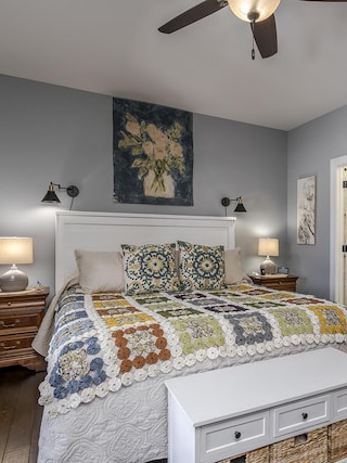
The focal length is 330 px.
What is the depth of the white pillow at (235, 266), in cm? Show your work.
Edges: (235, 248), (235, 283)
True size ≈ 37.7 cm
Size in the image = 283 - 248 = 35 px
Distance from the camera = focal length · true size / size in the image = 330 · 37.7 / 35 = 355.5 cm
